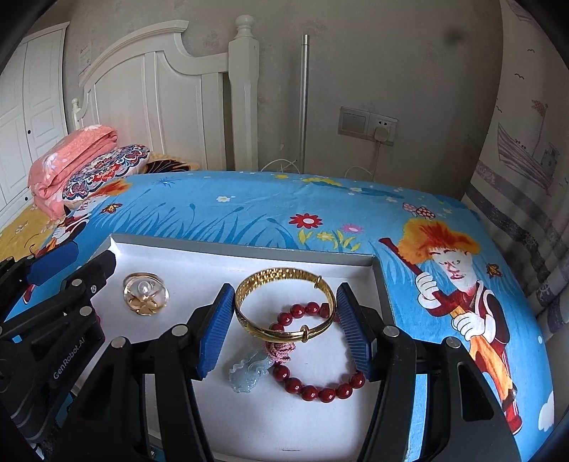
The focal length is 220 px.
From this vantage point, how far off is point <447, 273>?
20.6 cm, roughly.
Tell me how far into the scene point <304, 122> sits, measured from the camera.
About 54.8 cm.
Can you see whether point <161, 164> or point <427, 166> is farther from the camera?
Point <161, 164>.
